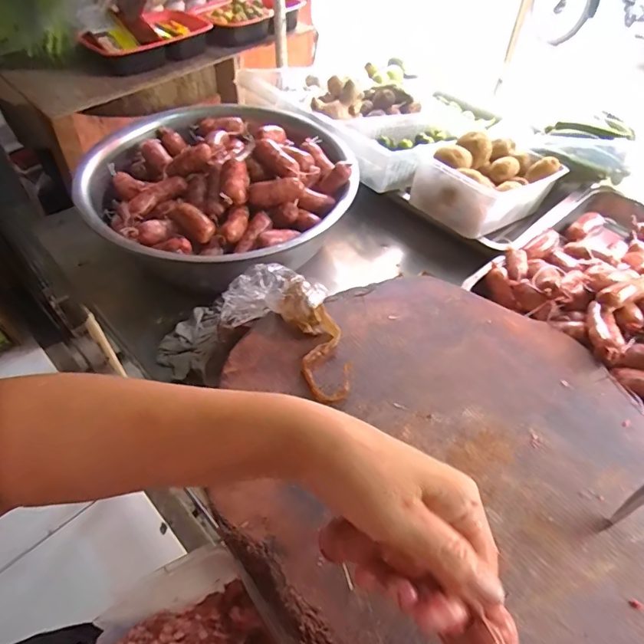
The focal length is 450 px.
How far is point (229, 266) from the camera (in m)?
0.583
